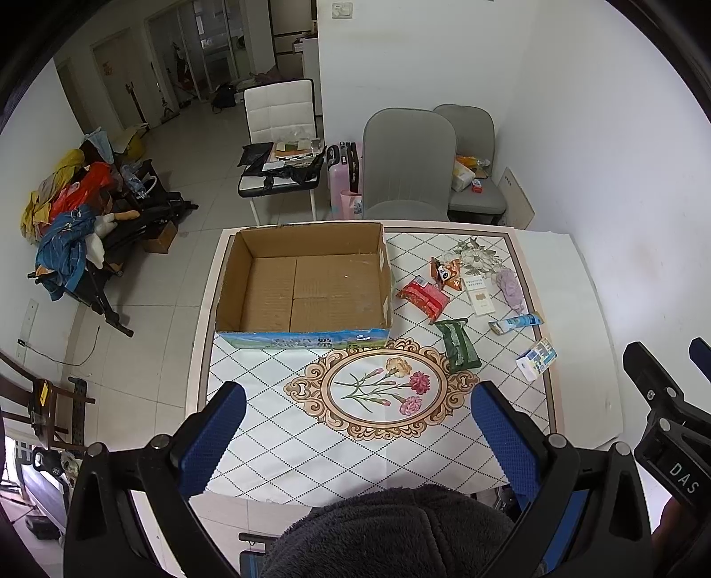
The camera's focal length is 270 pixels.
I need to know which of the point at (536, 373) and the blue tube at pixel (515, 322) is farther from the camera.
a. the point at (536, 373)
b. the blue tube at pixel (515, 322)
b.
